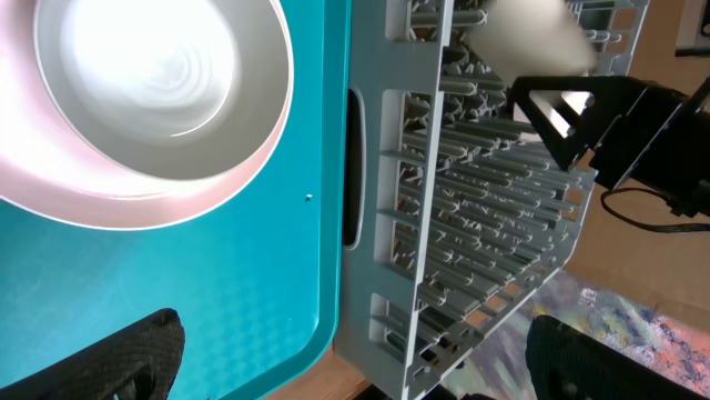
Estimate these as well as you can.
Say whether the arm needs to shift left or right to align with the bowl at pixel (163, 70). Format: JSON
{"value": "left"}
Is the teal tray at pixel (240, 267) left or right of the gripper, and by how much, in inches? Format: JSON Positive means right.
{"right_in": -3.8}
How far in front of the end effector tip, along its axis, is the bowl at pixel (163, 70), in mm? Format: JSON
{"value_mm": 155}
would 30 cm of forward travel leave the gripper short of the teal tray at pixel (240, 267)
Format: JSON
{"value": false}
